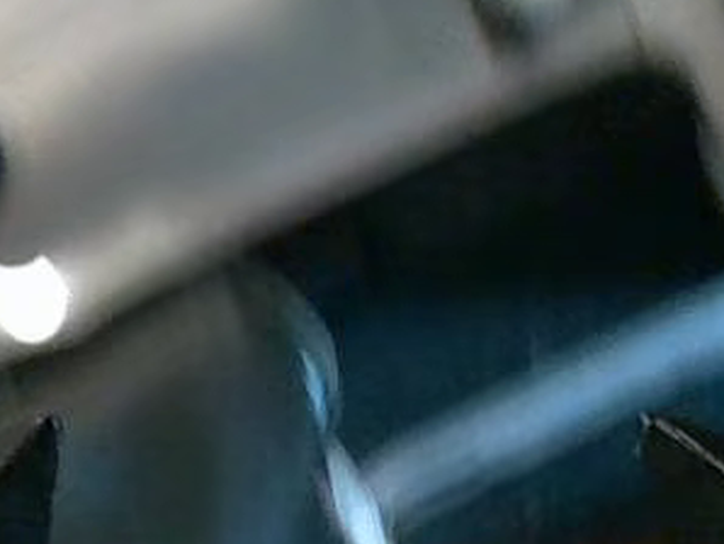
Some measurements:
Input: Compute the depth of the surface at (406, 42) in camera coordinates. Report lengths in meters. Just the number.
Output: 0.703
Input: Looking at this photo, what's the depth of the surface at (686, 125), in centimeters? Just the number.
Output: 68.8
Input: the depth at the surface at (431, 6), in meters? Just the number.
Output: 0.700
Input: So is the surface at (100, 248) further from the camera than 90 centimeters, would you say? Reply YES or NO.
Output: NO.
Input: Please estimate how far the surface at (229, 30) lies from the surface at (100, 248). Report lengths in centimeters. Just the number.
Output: 18.4
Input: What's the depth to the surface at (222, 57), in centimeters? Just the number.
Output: 70.7
